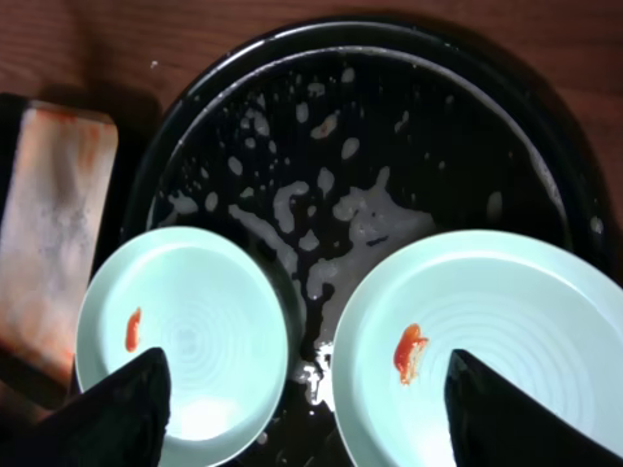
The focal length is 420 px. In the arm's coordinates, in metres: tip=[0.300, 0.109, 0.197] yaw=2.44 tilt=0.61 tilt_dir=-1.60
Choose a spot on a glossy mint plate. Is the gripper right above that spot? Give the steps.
Glossy mint plate: at (504, 299)
Spot straight below the gripper: (422, 298)
Offset right in the image: about 0.048 m
Offset up in the image: about 0.002 m
Image right, in the arm's axes = (cos(yaw), sin(yaw)) = (cos(2.44), sin(2.44)) = (-0.764, 0.645)
Image up, in the arm's axes = (-sin(yaw), cos(yaw)) = (-0.645, -0.764)
Move = offset right * image right + offset up * image up = 0.048 * (-0.764, 0.645) + 0.002 * (-0.645, -0.764) = (-0.038, 0.029) m
New position = tip + move = (0.300, 0.109) + (-0.038, 0.029) = (0.262, 0.138) m
Length of the move = sqrt((-0.038)^2 + 0.029^2) = 0.048 m
Lined up (within 0.02 m)? 0.048 >= 0.02, so no
